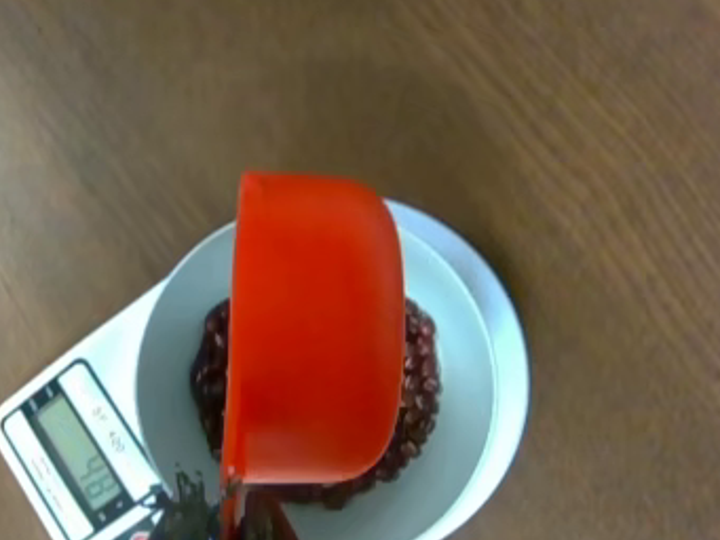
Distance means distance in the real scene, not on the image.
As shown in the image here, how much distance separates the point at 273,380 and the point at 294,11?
0.283 m

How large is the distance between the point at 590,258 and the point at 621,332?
34 millimetres

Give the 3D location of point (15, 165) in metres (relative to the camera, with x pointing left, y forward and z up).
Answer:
(0.175, 0.325, 0.054)

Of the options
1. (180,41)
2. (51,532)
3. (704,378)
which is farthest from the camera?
(180,41)

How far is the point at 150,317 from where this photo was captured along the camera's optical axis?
22.8 centimetres

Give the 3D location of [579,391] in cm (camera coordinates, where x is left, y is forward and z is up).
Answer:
(-9.1, 31.1, -5.1)

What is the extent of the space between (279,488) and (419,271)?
9.7cm

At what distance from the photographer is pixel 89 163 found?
32.5 cm

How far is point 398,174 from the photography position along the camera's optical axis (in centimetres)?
32.4

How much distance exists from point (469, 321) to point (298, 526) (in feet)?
0.311

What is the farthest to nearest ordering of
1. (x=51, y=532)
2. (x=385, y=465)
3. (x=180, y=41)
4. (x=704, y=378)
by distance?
1. (x=180, y=41)
2. (x=704, y=378)
3. (x=51, y=532)
4. (x=385, y=465)

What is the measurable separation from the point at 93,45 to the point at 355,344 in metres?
0.303

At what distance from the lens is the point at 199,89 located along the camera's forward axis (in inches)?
12.98

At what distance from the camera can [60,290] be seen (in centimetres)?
31.8

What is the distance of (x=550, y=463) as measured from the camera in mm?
307

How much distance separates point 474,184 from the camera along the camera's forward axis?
1.058 ft

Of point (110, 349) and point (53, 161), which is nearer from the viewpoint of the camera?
point (110, 349)

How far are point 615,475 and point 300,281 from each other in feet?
0.837

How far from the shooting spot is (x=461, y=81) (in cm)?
32.9

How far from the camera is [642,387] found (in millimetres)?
311

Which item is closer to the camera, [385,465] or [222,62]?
[385,465]

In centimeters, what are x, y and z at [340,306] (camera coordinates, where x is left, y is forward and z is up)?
(0.3, 9.4, -0.5)
